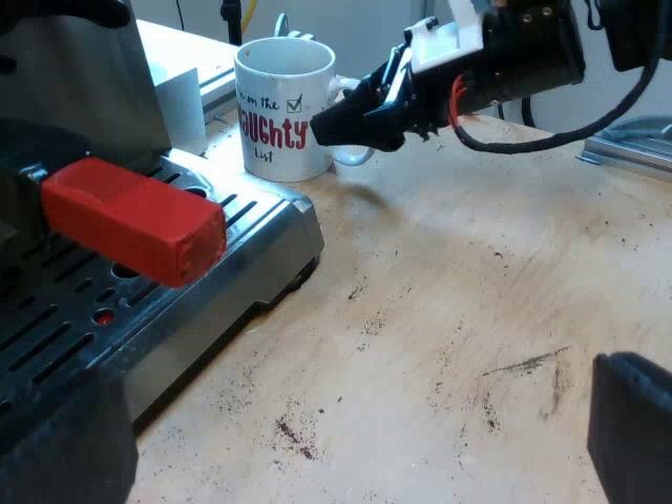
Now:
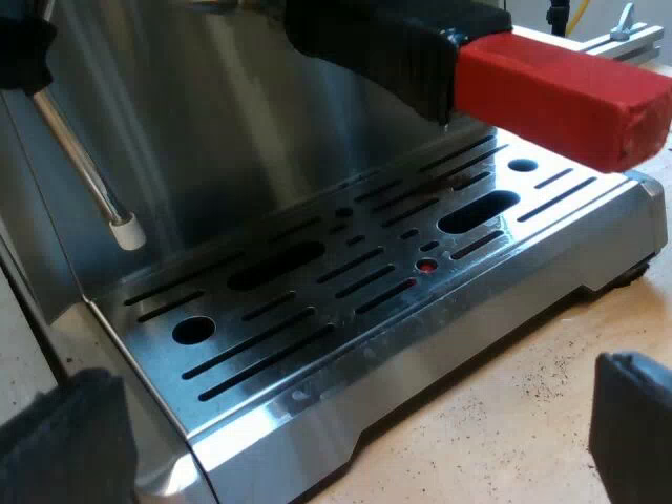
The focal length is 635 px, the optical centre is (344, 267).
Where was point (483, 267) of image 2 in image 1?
[159, 308]
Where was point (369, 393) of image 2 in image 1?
hidden
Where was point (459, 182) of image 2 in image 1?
hidden
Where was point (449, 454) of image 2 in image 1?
[154, 488]
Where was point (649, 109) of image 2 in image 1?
[195, 238]
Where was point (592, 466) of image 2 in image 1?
[278, 461]
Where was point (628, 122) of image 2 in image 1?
[179, 252]
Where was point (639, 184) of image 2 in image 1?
[291, 203]
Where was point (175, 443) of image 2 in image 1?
out of view
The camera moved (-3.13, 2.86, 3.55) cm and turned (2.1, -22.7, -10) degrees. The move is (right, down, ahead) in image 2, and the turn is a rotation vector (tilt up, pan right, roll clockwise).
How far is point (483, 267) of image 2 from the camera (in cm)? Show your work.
Same point in image 1: (159, 308)
Lens distortion: small
With the camera's turn undone = (159, 308) rotated by (-2.1, 22.7, 10) degrees = (408, 320)
Disparity in x = 408 - 483 = -75 px
Pixels from centre = 408 - 344 = 64 px
Depth = (focal length × move right - pixels from centre × move ahead) / disparity = (635 × (-3.13) - 64 × 3.55) / (-75) = (-1987.55 - 227.2) / (-75) = -2214.75 / (-75) = 29.5 cm
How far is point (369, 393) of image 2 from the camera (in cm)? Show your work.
Same point in image 1: hidden, so can't triangulate
Estimated depth ≈ 26.5 cm
